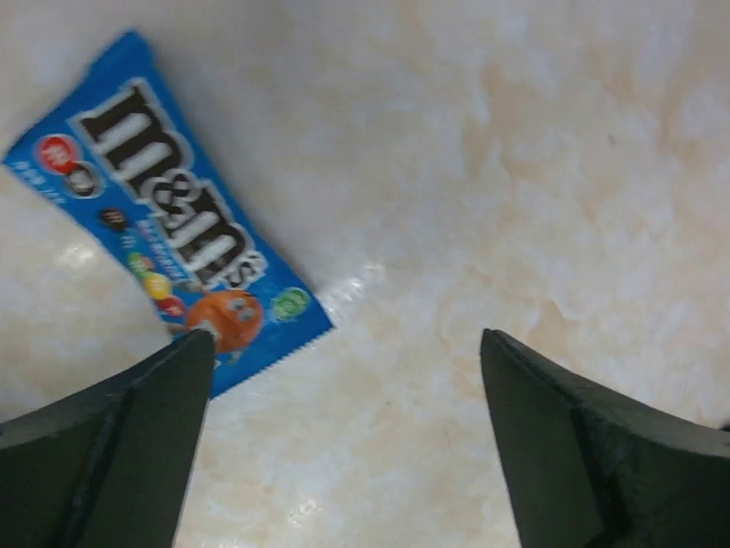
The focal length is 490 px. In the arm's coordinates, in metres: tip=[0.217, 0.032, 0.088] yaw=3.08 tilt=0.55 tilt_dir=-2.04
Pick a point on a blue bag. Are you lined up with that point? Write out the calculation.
Blue bag: pixel (108, 156)
Where the gripper would land: (306, 256)
Offset right in the image ≈ -0.070 m
Offset up in the image ≈ 0.049 m
Image right, in the arm's axes = (cos(yaw), sin(yaw)) = (cos(3.08), sin(3.08)) = (-0.998, 0.062)
Image up, in the arm's axes = (-sin(yaw), cos(yaw)) = (-0.062, -0.998)
Move = offset right · image right + offset up · image up = -0.070 · (-0.998, 0.062) + 0.049 · (-0.062, -0.998) = (0.067, -0.053) m
New position = tip + move = (0.217, 0.032) + (0.067, -0.053) = (0.284, -0.021) m
Length of the move = √(0.067² + (-0.053)²) = 0.085 m
Lined up (within 0.02 m)? 0.085 ≥ 0.02, so no
